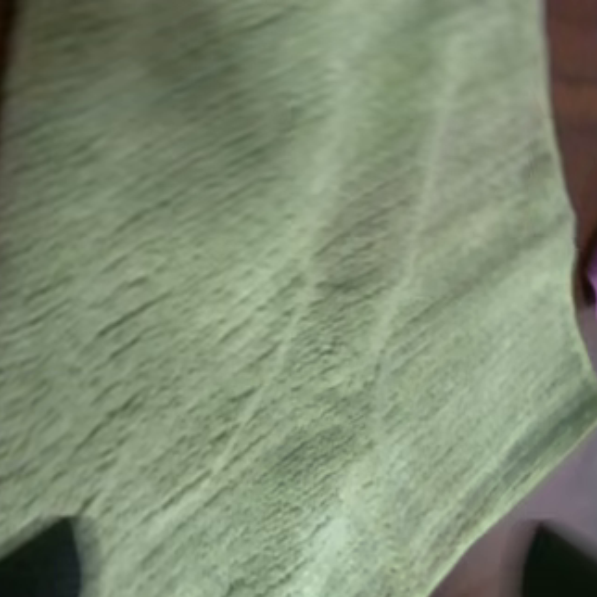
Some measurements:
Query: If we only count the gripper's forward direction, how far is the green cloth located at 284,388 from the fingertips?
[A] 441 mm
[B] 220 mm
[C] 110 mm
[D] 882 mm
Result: C
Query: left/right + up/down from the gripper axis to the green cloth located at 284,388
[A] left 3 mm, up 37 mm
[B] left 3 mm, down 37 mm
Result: B
